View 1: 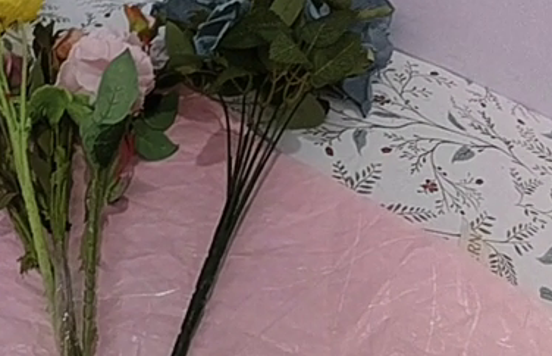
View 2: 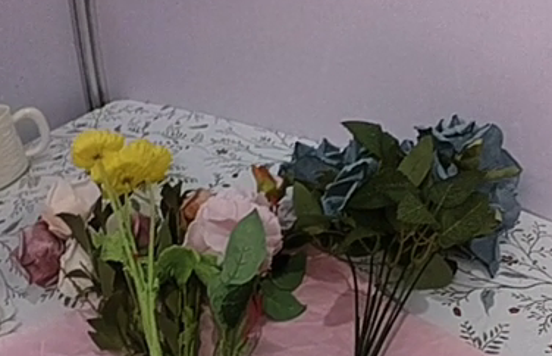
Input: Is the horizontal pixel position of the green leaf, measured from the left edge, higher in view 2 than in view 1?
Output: yes
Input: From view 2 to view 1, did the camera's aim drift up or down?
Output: down
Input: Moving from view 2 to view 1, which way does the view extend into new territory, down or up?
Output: down
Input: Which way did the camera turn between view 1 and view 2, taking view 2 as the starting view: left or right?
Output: right
